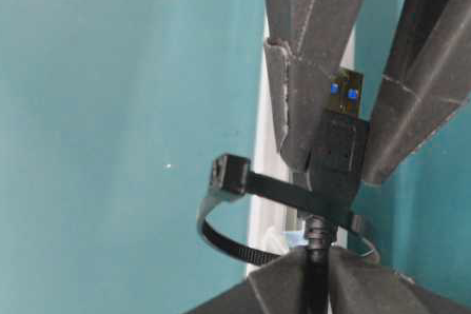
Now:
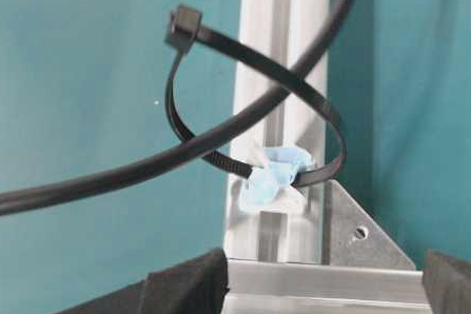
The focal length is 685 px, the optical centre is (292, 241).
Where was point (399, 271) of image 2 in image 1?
out of view
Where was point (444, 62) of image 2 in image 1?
[468, 124]
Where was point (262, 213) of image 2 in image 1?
hidden
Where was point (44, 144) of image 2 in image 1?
[50, 211]
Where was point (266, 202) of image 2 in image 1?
hidden
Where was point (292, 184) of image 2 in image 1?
hidden
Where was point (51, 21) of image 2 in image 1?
[57, 75]
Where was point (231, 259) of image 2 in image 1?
out of view
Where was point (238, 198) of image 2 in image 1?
hidden
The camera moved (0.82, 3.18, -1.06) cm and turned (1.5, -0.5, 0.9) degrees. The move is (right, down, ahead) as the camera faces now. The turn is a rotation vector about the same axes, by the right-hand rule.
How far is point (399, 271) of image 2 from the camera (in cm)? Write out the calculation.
In image 1: out of view, so can't triangulate
Depth by eye ≈ 20.7 cm
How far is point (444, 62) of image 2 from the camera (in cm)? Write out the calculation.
In image 1: (468, 124)
Lens distortion: small
Corrected for the turn = (468, 124) rotated by (-1.5, 0.5, -0.9) degrees = (472, 139)
Parallax in y = 139 - 62 = 77 px
Pixels from centre = 139 - 241 = -102 px
Depth = (focal length * move down - pixels from centre * move ahead) / parallax = (685 * 3.18 - (-102) * (-1.06)) / 77 = (2178.3 - 108.12) / 77 = 2070.18 / 77 = 26.9 cm
